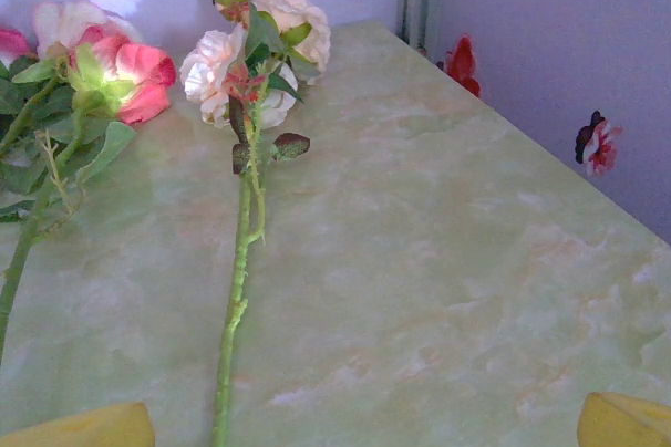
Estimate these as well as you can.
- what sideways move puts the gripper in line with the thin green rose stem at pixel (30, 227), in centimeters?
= 16.2 to the left
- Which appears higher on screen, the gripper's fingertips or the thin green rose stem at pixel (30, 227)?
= the thin green rose stem at pixel (30, 227)
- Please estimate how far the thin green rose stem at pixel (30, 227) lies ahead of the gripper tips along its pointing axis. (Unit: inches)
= 4.9
